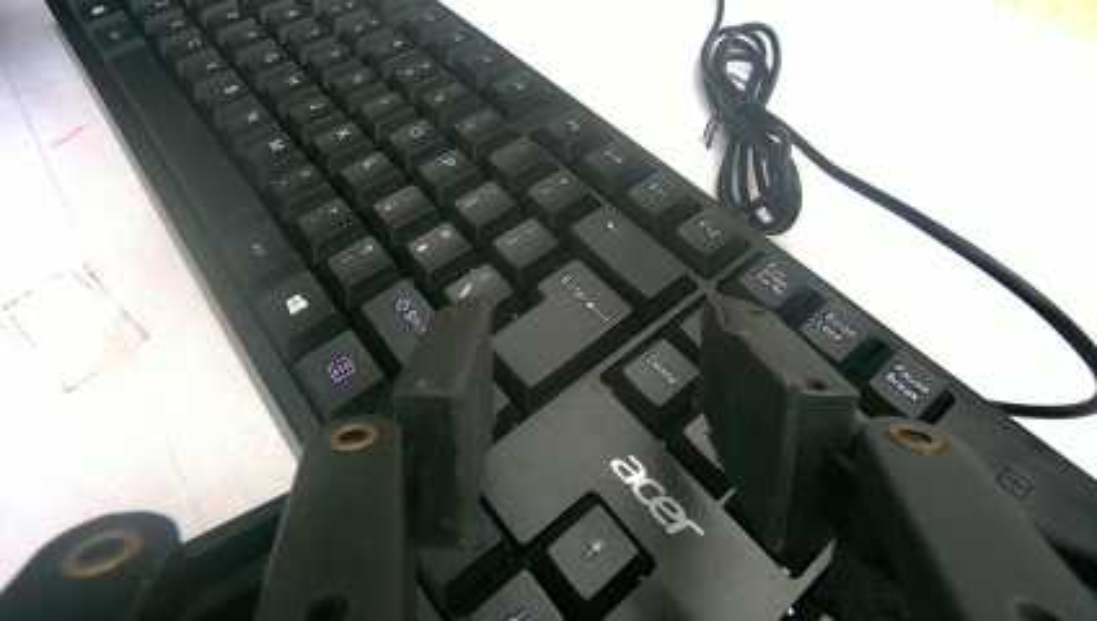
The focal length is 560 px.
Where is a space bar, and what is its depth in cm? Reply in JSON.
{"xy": [223, 200], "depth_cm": 16.6}
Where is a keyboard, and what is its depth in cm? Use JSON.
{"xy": [386, 177], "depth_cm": 16.7}
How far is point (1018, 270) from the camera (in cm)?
17.8
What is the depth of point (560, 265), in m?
0.152
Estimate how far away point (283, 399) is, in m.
0.132
